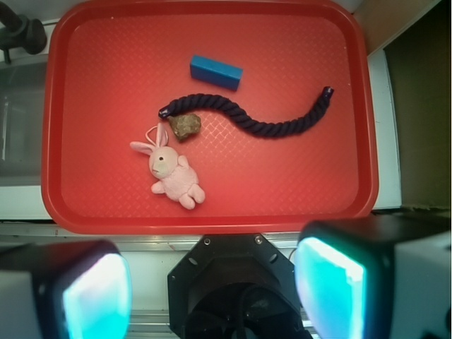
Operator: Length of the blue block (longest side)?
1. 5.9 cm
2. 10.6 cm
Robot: 1
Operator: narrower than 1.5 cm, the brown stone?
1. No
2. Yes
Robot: 1
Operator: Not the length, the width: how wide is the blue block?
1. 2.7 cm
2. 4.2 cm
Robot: 1
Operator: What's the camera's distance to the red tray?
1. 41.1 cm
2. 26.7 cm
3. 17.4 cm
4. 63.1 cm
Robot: 2
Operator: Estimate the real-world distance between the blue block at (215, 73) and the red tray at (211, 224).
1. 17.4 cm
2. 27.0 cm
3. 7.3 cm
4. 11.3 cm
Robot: 1
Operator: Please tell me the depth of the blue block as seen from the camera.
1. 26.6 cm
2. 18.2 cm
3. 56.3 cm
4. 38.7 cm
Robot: 1
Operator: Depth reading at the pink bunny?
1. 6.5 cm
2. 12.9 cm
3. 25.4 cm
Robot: 3
